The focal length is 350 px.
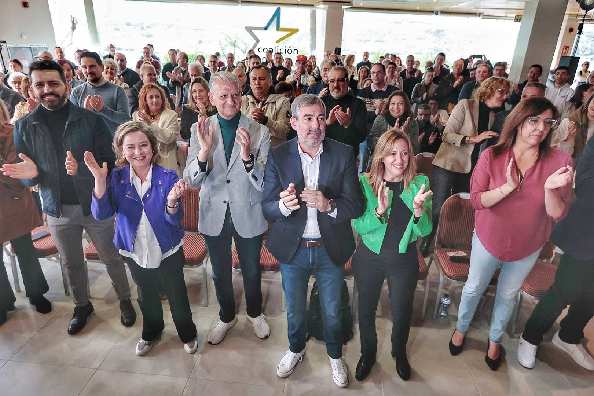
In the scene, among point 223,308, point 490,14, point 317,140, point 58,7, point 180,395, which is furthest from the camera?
point 490,14

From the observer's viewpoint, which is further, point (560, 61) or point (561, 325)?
point (560, 61)

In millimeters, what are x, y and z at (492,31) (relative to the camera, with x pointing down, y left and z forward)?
(-7350, -8647, 15547)

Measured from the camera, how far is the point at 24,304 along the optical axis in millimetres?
2861

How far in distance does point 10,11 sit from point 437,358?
12590 mm

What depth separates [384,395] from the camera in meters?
2.13

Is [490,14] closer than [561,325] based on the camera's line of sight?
No

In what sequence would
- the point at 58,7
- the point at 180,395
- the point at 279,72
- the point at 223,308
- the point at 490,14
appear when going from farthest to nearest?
the point at 490,14 > the point at 58,7 > the point at 279,72 > the point at 223,308 > the point at 180,395

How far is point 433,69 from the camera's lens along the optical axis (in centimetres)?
762

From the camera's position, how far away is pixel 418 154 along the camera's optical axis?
364cm

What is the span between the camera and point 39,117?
2148mm

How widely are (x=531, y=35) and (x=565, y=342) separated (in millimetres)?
7776

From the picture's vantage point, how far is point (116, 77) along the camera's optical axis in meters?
4.55

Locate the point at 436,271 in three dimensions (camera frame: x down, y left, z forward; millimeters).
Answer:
(723, -1376, 3479)

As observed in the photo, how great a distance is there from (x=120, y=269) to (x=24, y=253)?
0.77 meters

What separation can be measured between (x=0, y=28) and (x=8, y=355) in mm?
10604

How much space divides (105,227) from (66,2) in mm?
12227

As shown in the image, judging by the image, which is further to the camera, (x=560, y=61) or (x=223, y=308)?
(x=560, y=61)

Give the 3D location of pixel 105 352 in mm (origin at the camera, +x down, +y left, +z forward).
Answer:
(1063, 1312, 2414)

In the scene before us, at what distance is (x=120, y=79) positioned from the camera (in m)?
5.41

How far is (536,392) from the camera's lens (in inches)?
85.8

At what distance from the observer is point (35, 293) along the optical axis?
273 cm

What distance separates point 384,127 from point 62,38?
12.2 m
